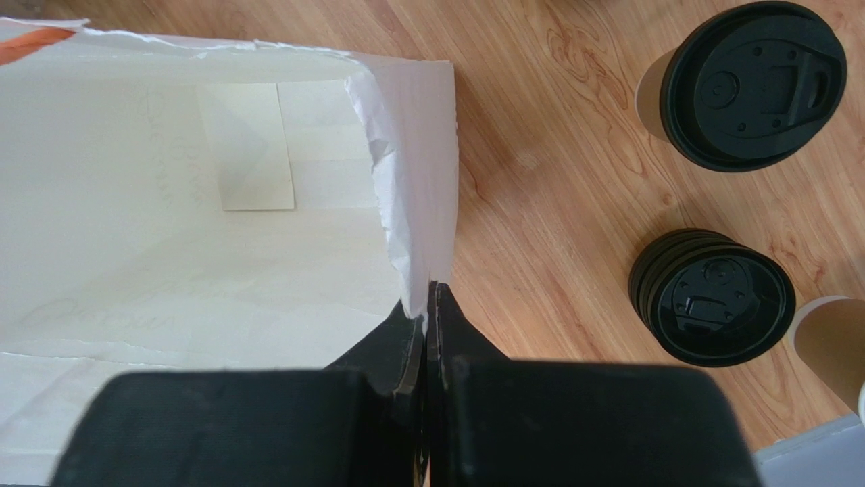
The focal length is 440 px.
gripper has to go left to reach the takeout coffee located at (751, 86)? No
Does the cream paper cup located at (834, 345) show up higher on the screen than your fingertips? No.
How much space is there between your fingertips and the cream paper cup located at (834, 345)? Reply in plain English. The Euclidean distance from the gripper fingertips to the cream paper cup located at (834, 345) is 13.7 inches.
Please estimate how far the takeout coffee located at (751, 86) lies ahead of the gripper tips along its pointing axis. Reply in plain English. The approach depth from the fingertips to the takeout coffee located at (751, 86) is about 5.0 inches.
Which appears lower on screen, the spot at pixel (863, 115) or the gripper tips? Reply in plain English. In the image, the gripper tips appear lower than the spot at pixel (863, 115).
